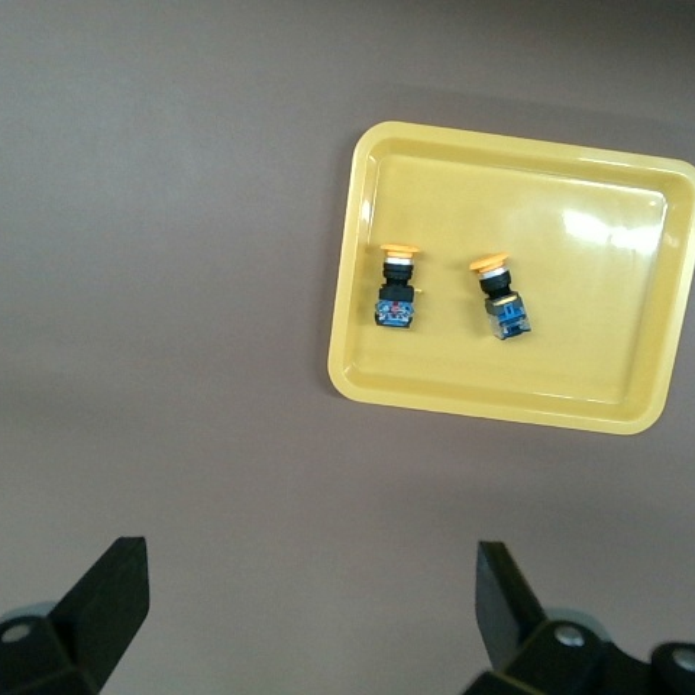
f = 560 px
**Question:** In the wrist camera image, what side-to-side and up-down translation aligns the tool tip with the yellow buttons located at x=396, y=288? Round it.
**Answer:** Adjust 5 centimeters right and 7 centimeters up.

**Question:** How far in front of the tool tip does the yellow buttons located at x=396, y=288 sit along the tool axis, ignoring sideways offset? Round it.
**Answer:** It's 38 centimeters.

